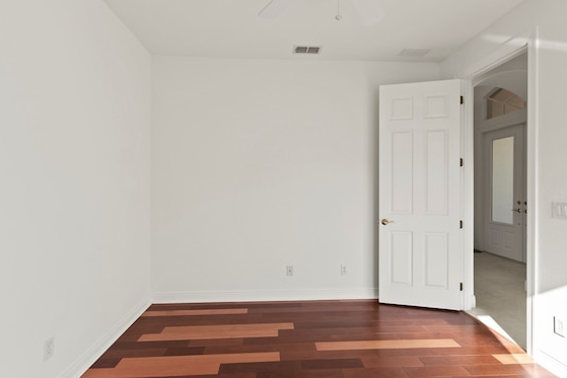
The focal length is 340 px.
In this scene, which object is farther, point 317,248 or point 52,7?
point 317,248

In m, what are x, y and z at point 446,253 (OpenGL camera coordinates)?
(1.70, -0.67, -3.56)

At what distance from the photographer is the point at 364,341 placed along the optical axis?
2.84 meters

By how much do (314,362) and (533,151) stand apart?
86.8 inches

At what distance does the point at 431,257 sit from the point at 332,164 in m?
1.46

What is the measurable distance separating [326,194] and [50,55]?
280 centimetres

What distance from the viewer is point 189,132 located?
12.6 feet

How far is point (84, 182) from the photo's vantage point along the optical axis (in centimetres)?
241

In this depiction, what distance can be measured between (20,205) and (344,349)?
234cm

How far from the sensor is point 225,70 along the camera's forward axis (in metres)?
3.85

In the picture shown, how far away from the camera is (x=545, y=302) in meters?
2.42

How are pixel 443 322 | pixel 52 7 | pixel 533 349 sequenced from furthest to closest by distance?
1. pixel 443 322
2. pixel 533 349
3. pixel 52 7

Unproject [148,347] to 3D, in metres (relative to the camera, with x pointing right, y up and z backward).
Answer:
(-1.07, -1.25, -2.76)

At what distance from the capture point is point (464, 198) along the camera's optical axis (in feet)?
11.6

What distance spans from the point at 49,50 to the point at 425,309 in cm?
387

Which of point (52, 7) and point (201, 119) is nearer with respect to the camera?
point (52, 7)

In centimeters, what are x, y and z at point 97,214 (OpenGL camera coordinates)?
(-139, -19, -261)

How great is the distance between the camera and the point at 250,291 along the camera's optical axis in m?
3.88

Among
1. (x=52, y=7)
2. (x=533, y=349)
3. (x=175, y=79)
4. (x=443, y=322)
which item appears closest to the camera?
(x=52, y=7)

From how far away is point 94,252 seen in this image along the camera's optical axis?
256 centimetres

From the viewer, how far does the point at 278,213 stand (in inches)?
154

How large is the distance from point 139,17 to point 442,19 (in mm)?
2620

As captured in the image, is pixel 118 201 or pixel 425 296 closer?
pixel 118 201
